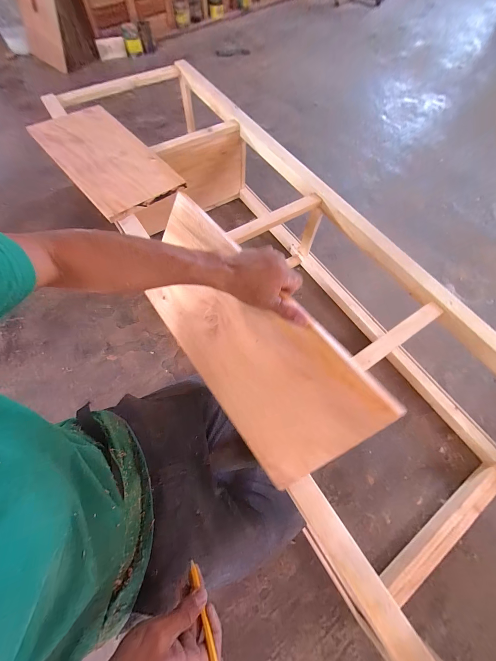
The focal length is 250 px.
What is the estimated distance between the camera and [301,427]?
0.38m

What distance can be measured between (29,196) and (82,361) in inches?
37.94

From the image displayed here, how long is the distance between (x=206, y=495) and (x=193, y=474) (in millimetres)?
42

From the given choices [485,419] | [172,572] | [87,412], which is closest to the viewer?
[172,572]

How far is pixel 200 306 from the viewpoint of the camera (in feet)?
1.58

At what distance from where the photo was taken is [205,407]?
53.9 cm

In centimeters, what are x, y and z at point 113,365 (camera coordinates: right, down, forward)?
(-44.2, 11.5, 80.9)

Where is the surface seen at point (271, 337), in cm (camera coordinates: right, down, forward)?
(3.7, 1.1, 38.4)

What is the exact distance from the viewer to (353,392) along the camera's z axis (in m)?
0.32

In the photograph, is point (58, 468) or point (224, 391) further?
point (224, 391)

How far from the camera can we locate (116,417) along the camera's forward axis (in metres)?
0.47

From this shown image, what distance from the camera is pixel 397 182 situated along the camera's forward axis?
3.890ft

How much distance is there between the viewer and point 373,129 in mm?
1319

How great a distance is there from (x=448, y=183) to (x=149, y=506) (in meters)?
1.67

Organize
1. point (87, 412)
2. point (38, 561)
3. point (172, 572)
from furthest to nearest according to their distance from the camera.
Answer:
1. point (87, 412)
2. point (172, 572)
3. point (38, 561)

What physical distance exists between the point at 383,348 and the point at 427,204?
968 mm

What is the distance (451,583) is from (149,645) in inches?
29.70

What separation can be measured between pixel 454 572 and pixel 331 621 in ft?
1.10

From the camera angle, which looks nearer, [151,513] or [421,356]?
[151,513]

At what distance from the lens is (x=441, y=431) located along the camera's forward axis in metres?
0.77

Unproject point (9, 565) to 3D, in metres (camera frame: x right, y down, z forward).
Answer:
(-0.217, 0.214, 0.223)

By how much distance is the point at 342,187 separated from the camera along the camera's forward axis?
1201 mm

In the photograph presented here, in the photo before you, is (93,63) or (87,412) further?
(93,63)
